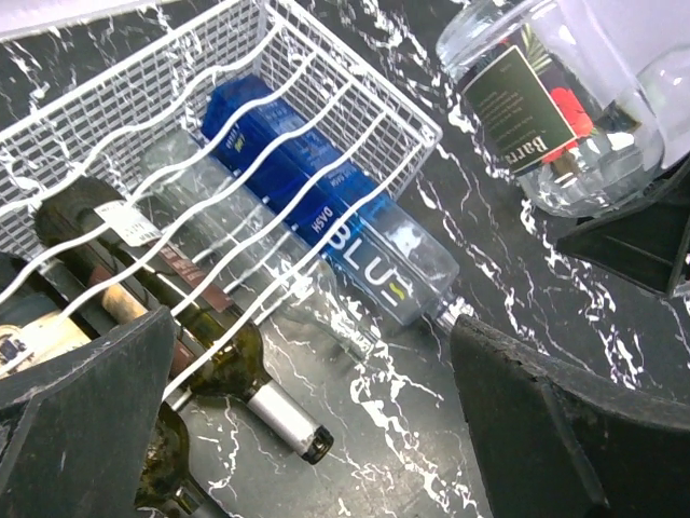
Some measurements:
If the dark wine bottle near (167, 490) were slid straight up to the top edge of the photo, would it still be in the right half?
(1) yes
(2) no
(2) no
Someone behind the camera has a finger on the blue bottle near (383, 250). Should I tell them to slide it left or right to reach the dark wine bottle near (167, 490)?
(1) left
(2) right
(1) left
